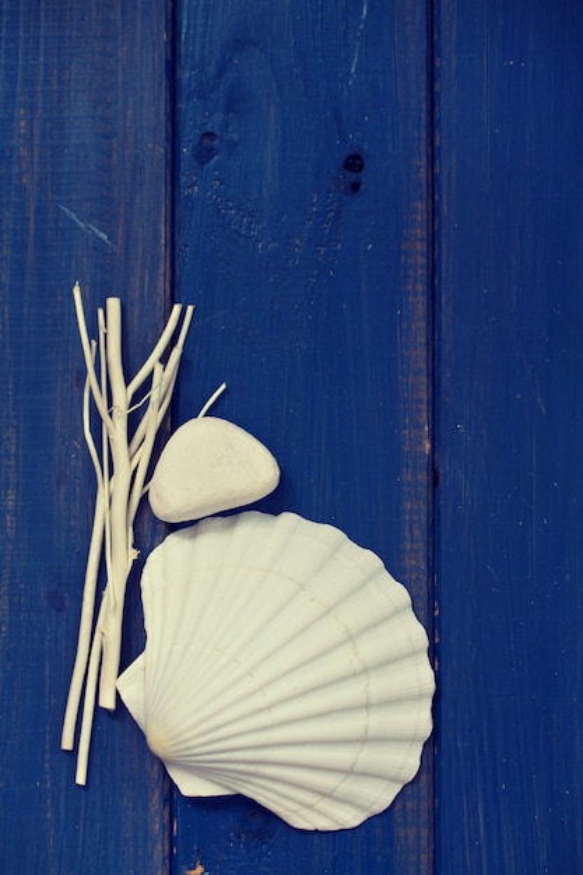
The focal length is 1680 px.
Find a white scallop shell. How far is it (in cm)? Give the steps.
Position in the image: (280, 668)
Opposite edges: (168, 537), (392, 800)
Size in pixels = sqrt((392 - 168)^2 + (800 - 537)^2) = 345 px
Actual size: about 12.0 cm
Distance = focal length * actual size / size in pixels = 1680 * 12.0 / 345 = 58.4 cm
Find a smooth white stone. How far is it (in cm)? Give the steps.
Position in the image: (210, 471)
Opposite edges: (148, 491), (269, 452)
Size in pixels = sqrt((269 - 148)^2 + (491 - 452)^2) = 127 px
Actual size: about 4.3 cm
Distance = focal length * actual size / size in pixels = 1680 * 4.3 / 127 = 56.9 cm
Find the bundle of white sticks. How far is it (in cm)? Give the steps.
Position in the image: (116, 496)
Opposite edges: (83, 782), (116, 299)
Size in pixels = sqrt((116 - 83)^2 + (782 - 299)^2) = 484 px
Actual size: about 16.9 cm
Distance = focal length * actual size / size in pixels = 1680 * 16.9 / 484 = 58.7 cm
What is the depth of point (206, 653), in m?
0.579
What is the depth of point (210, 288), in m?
0.597
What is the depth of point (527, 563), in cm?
59.6
